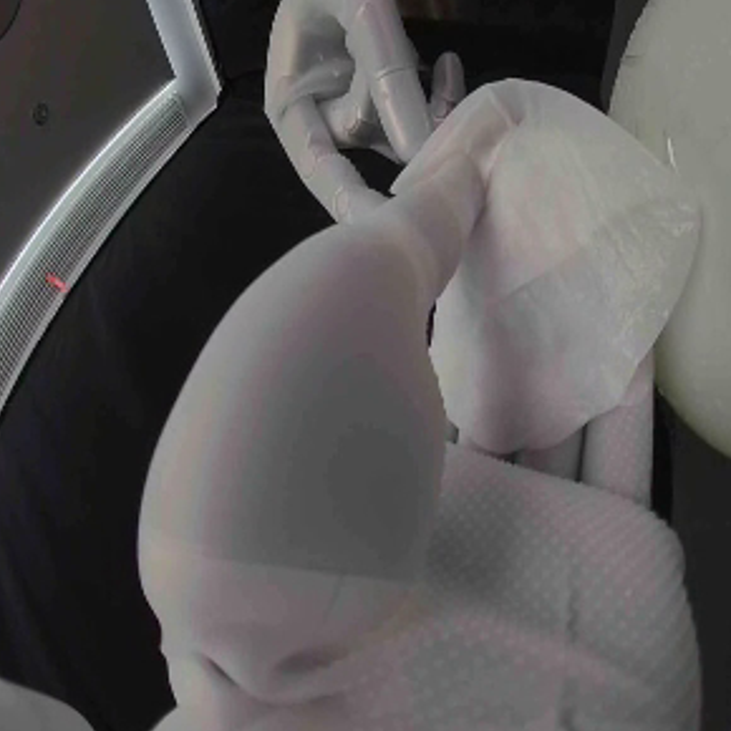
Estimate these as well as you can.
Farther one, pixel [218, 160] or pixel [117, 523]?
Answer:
pixel [218, 160]
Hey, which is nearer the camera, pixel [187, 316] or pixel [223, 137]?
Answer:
pixel [187, 316]
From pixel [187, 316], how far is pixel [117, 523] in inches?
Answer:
16.9 in
